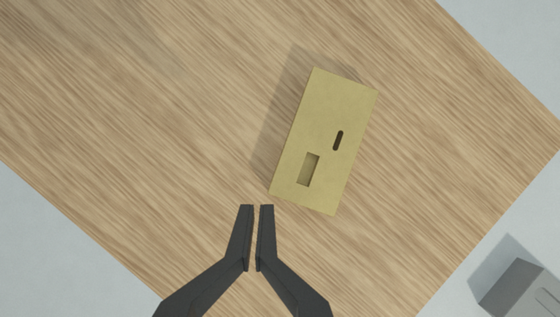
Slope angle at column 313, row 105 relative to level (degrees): 0
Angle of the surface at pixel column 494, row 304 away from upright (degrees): 0
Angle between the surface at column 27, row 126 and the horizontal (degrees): 0
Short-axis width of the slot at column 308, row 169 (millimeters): 10
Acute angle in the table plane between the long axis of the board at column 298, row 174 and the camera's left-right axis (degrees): 70
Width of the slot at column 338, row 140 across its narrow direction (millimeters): 4
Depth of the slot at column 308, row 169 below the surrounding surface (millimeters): 9
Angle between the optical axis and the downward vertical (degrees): 2
